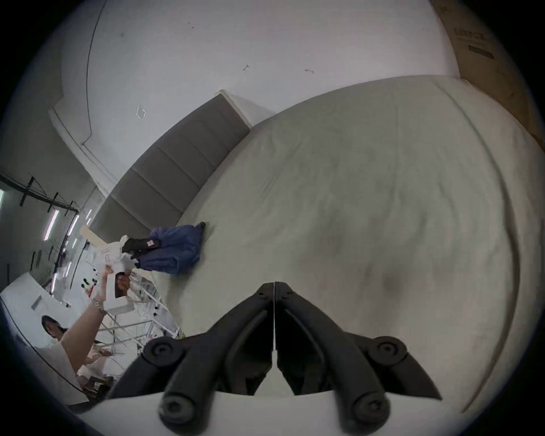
**Question:** Pixel (x=210, y=175) is how far from pixel (x=195, y=283) in cm? Answer in a sentence.
**Answer:** I get 66.4 cm.

**Question:** How far are pixel (x=371, y=274) and pixel (x=280, y=111) from each other in cm? Answer in a sentence.
**Answer:** That's roughly 111.3 cm.

**Question:** Report the depth value at pixel (x=371, y=274). (in cm) Tell me briefly.
**Answer:** Maybe 15.5 cm.

**Question:** the depth at pixel (x=195, y=283) in cm? Tell me briefly.
**Answer:** 32.5 cm or so.

**Question:** Do you think pixel (x=219, y=200) or pixel (x=326, y=176) is closer to the camera? Answer in a sentence.
**Answer:** It's pixel (x=326, y=176).

**Question:** Can you tell me which is farther away, pixel (x=210, y=175) or pixel (x=379, y=184)? Tell me briefly.
**Answer:** Pixel (x=210, y=175).

